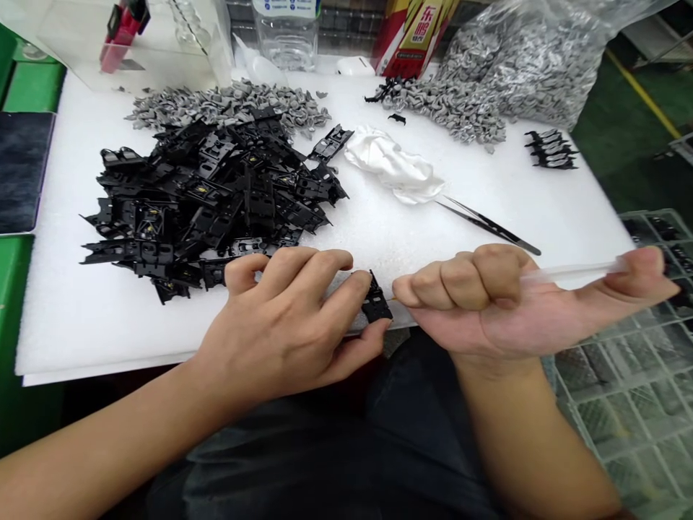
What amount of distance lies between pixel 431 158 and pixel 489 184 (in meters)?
0.077

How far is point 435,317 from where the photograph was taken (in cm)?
18.0

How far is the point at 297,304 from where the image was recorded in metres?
0.134

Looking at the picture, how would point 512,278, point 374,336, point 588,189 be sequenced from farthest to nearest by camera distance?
1. point 588,189
2. point 374,336
3. point 512,278

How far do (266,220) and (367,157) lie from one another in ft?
0.441

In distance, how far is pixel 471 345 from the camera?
167 millimetres

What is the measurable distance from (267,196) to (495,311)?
19.3cm

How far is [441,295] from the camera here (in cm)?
15.1

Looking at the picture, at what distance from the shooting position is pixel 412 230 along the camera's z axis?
0.234m

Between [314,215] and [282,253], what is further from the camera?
[314,215]

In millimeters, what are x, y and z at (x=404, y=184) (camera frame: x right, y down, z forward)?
(56, -98, 228)

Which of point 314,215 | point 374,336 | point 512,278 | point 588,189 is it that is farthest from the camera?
point 588,189

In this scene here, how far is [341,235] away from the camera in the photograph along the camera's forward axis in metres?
0.216

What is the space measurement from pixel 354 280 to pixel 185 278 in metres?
0.127

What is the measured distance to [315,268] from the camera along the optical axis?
0.140m

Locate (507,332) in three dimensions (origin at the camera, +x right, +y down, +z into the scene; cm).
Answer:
(10.0, 6.0, 14.8)

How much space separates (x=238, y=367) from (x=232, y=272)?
0.251ft

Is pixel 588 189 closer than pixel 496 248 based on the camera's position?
No

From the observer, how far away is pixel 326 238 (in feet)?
0.698

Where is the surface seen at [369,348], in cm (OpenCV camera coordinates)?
(1.6, 8.5, 16.6)

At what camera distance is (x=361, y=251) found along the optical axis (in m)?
0.215

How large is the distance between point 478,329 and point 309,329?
0.117 meters

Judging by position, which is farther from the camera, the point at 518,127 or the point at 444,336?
the point at 518,127
